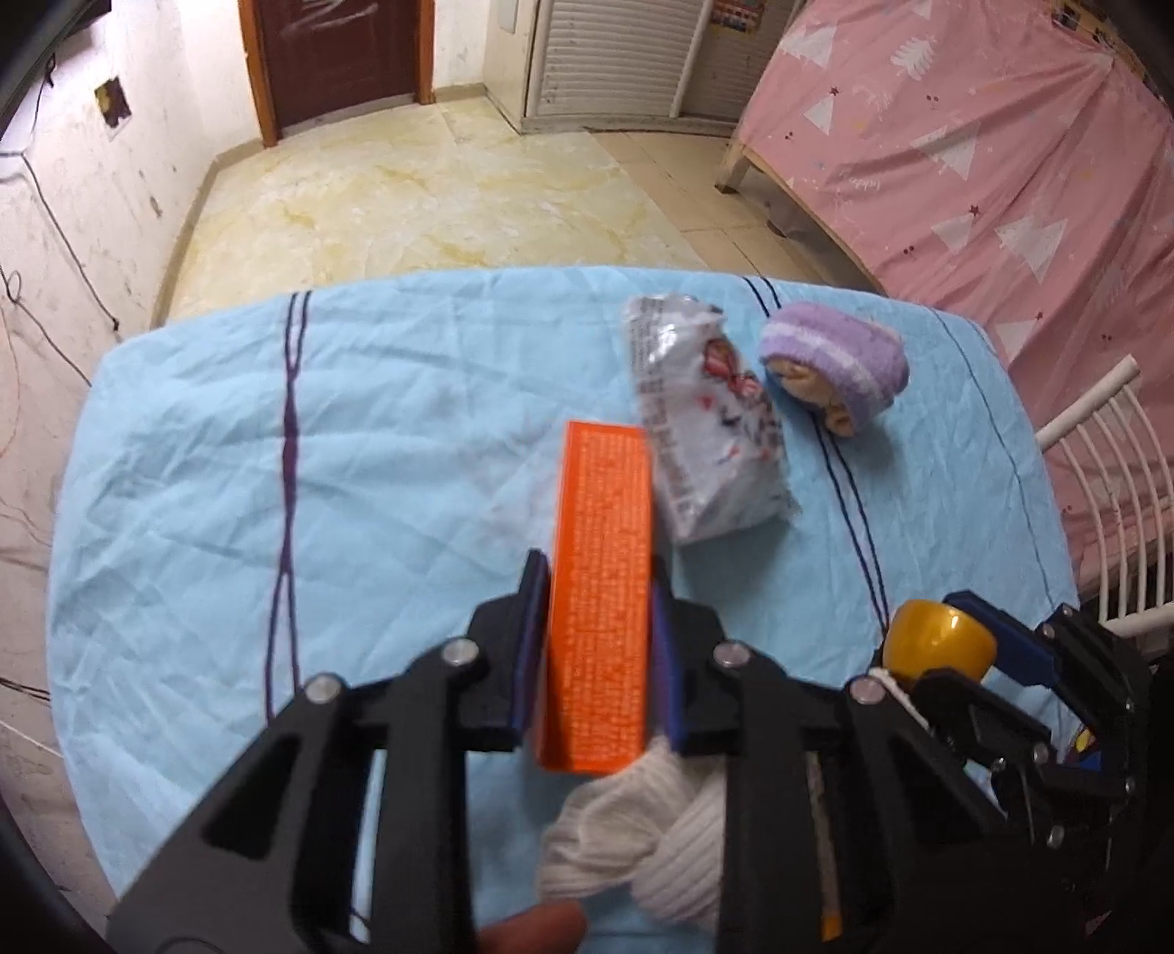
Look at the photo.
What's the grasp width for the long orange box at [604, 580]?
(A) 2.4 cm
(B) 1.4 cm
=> A
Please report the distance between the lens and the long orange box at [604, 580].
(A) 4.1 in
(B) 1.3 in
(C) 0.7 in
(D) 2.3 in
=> A
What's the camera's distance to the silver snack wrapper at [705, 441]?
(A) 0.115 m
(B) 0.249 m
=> A
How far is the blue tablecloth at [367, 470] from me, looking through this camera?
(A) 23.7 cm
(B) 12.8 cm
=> B
